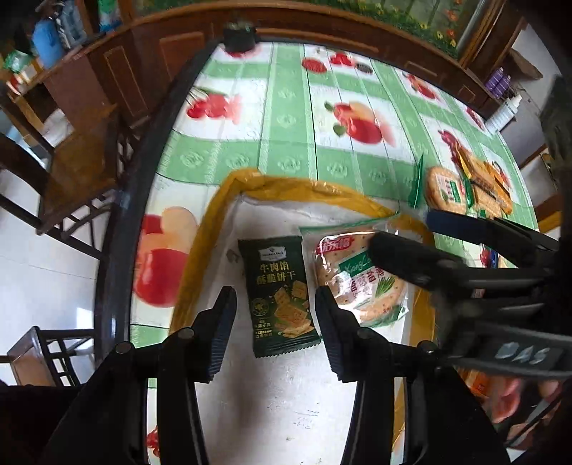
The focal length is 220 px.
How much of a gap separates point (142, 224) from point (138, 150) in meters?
0.096

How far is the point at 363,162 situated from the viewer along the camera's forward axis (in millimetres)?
218

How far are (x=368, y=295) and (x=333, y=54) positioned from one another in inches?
16.43

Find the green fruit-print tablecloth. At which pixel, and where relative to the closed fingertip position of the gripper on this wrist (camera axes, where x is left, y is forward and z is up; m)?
(322, 136), offset (-0.052, 0.095, 0.144)

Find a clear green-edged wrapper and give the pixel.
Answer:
[352,286]

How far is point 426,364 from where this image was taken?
0.175ft

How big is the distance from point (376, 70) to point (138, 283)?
493 millimetres

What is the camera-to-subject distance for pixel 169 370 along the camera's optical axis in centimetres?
5.5

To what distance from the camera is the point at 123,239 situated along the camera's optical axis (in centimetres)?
15.7

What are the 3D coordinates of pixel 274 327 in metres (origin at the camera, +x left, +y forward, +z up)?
(0.001, 0.152, -0.068)

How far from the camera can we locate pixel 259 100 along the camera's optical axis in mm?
238

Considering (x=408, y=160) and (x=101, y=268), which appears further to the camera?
(x=408, y=160)

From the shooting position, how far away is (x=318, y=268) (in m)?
0.149

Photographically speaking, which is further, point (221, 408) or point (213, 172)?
point (213, 172)

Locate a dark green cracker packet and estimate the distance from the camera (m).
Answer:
(279,295), 0.157 m

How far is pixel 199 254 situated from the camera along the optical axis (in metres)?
0.132

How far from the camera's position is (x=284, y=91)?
249mm

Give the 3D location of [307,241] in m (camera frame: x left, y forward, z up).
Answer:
(-0.025, 0.170, -0.006)

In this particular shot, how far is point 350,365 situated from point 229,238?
131 mm

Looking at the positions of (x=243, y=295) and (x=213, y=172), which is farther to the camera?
(x=213, y=172)
